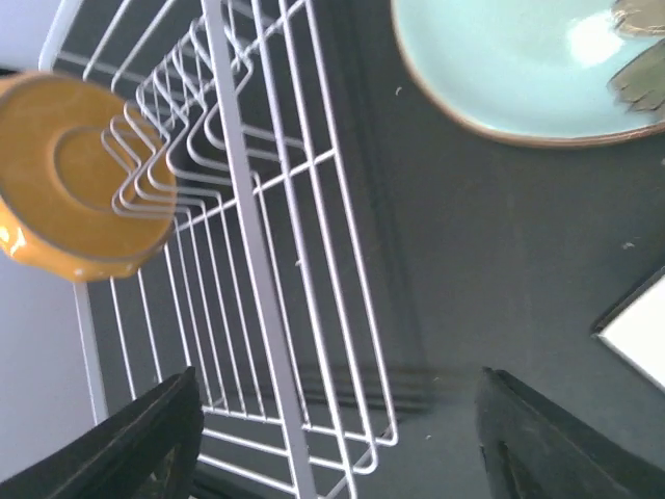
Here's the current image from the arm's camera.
Depth-wise, the point at (446, 188) exceeds the point at (514, 48) by 4.1 cm.
Seen from the camera, the point at (458, 288) lies at a depth of 24.2 cm.
Looking through the camera, the point at (630, 120) is about 16.3 cm away.
Out of the point at (257, 271) and the point at (106, 314), the one further from the camera is the point at (106, 314).
The 3D distance between the point at (519, 319) and the point at (446, 188) comes to 8.4 cm.
The photo places the point at (519, 319) at a depth of 21.9 cm.
The Euclidean distance from the point at (257, 271) to the point at (630, 120) measures 16.9 cm.
